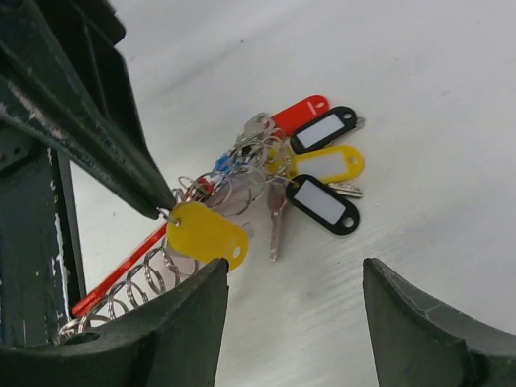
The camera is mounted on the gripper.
Horizontally, is the stamped key at (x=277, y=199) to the left or right of the gripper in the frame?
left
For the yellow tag at (x=203, y=235) to reach the red tag at (x=295, y=116), which depth direction relative to the camera is needed: farther or closer?
farther
How far should the black tag at (x=310, y=195) move left/right, up/down and forward/back, in the camera's frame, to reach where the stamped key at (x=277, y=199) is? (Unit: centimetres)
left by 2.1 centimetres, then down by 0.2 centimetres, then forward by 0.6 centimetres
To bring the red tag at (x=295, y=116) over to the black tag at (x=310, y=195), does the robot need to move it down or up in the image?
down
For the red tag at (x=295, y=116) to end up at the yellow tag at (x=203, y=235), does it shift right or left?
left
To get to the red tag at (x=295, y=116), does the yellow tag at (x=203, y=235) need to travel up or down in the frame?
up
